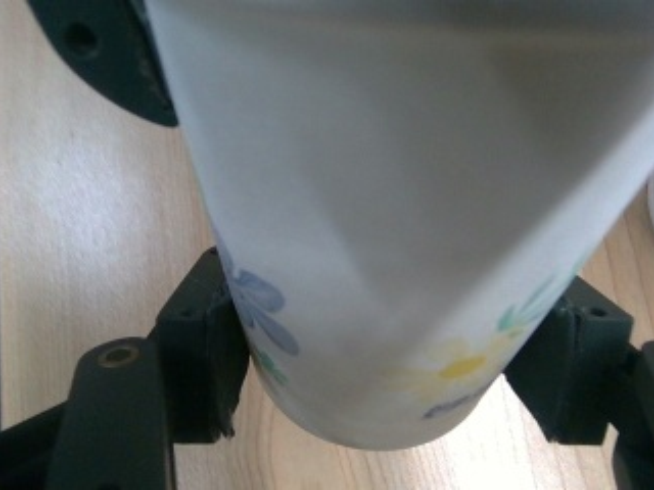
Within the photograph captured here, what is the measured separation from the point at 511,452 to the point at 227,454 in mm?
97

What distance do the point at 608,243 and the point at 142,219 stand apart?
0.173 m

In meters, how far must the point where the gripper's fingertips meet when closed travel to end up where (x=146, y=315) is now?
0.088

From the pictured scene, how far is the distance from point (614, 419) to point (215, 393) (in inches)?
2.45

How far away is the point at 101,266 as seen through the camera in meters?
0.159

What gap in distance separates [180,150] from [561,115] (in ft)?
0.511

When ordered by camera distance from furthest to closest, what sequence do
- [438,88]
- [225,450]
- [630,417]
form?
1. [225,450]
2. [630,417]
3. [438,88]

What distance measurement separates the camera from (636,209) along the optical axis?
16.8 cm

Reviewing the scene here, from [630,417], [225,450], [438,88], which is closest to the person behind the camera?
[438,88]

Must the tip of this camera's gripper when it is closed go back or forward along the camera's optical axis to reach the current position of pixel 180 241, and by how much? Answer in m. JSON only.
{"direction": "forward", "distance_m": 0.049}

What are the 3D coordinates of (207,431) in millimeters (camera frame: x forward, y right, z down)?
(72, -19, 30)

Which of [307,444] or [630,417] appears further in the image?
[307,444]

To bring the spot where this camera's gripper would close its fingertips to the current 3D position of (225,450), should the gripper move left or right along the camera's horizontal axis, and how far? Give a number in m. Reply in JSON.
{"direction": "left", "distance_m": 0.044}

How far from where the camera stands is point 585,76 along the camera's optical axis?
29 mm

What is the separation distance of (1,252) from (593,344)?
0.183 metres

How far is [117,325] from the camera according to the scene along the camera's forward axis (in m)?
0.156

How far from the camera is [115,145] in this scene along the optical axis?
166mm

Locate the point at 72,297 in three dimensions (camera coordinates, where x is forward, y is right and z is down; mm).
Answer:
(157, -90, 18)

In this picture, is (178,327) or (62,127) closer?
(178,327)

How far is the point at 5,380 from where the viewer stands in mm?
153

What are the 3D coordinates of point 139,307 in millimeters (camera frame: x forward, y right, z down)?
(157, -66, 22)

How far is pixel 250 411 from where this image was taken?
0.152 m

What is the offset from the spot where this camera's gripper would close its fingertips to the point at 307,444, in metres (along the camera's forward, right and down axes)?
(0.039, -0.016, 0.062)

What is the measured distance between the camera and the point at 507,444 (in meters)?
0.153

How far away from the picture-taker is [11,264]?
0.520 feet

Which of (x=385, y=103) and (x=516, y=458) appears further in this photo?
(x=516, y=458)
